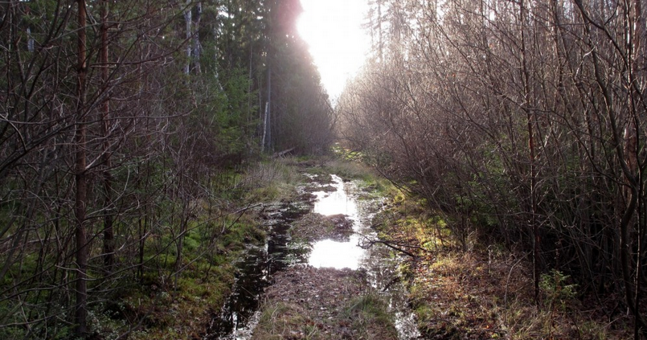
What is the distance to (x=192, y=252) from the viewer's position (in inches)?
299

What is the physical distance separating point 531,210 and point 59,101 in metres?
5.53

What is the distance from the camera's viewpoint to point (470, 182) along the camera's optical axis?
22.4 feet

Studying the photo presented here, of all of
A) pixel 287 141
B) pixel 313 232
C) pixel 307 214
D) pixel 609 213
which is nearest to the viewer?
pixel 609 213

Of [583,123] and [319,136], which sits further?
[319,136]

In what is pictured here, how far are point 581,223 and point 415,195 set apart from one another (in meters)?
6.68

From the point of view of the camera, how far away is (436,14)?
6176 mm

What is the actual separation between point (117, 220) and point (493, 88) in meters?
5.17

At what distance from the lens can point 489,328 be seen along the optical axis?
5102mm

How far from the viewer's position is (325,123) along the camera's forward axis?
98.0ft

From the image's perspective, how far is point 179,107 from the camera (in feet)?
20.9

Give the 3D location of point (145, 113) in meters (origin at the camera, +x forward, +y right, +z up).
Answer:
(4.96, -2.23, 0.70)

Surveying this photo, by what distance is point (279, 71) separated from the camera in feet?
88.3

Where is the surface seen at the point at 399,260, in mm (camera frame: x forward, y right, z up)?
(8172, 1553, -1867)

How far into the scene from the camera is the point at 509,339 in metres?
4.69

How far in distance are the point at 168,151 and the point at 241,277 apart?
9.34 feet

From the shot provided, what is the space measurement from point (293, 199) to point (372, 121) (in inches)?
177

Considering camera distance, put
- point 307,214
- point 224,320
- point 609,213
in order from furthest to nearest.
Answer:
point 307,214
point 224,320
point 609,213

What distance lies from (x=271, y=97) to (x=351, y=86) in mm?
6884

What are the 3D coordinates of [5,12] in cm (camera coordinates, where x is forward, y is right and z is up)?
(217, -174, 86)

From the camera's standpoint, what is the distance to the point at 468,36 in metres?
5.44

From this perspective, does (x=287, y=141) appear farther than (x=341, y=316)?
Yes
